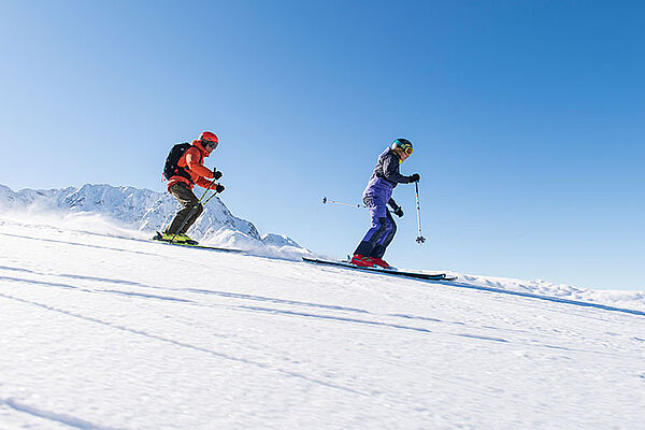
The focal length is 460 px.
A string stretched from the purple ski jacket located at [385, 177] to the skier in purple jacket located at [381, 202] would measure 0.28 meters.
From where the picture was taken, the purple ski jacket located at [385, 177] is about 4.98 meters away.
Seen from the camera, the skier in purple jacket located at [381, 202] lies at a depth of 4.96 meters.
